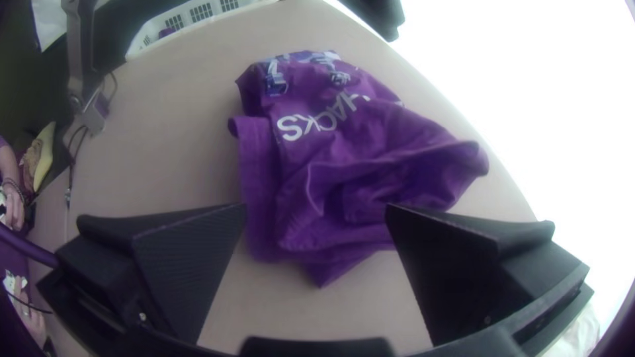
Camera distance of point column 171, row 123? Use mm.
about 326 mm
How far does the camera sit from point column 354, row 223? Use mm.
about 170 mm
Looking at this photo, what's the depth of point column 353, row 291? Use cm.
about 19.8 cm
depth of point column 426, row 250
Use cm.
about 6.8 cm
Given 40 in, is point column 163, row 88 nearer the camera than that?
yes
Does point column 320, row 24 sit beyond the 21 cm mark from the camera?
yes
